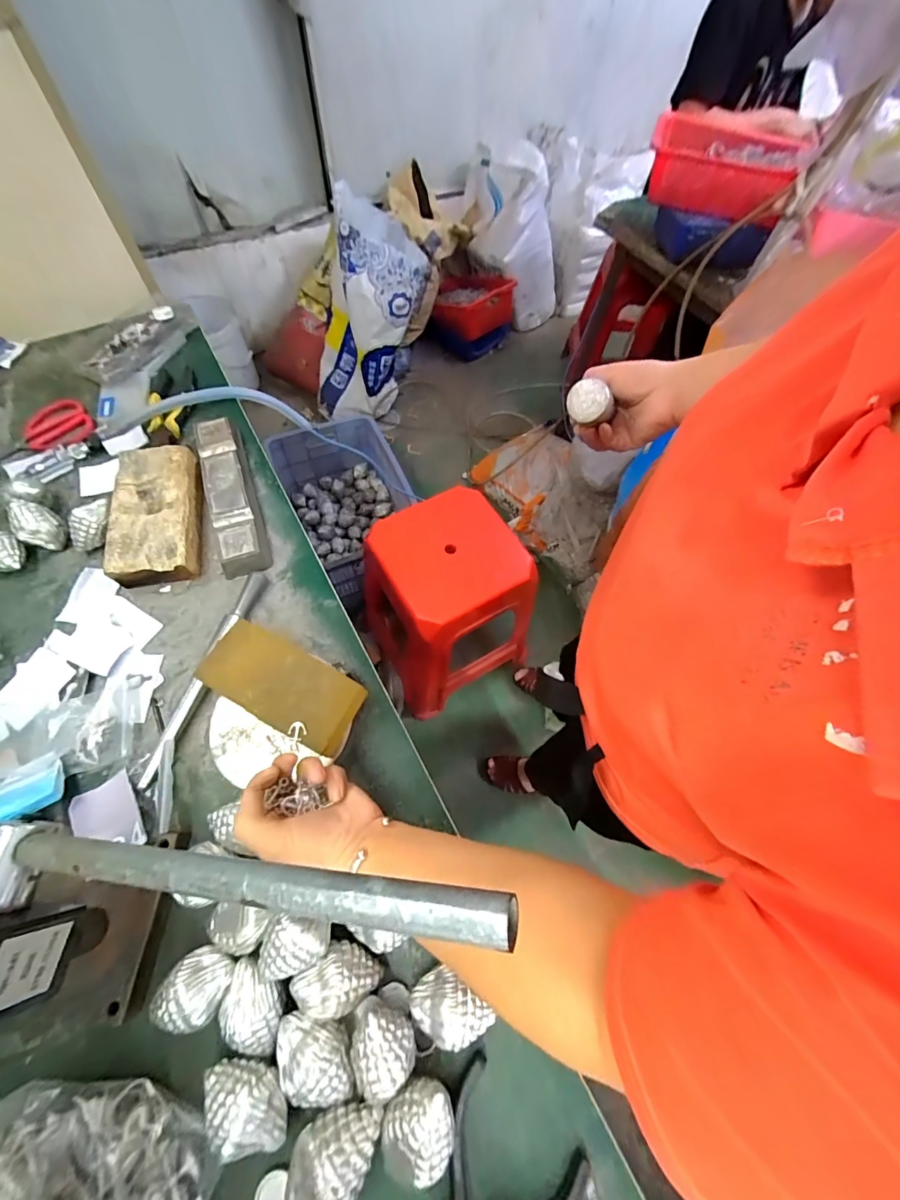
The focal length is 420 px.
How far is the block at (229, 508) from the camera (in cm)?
57.3
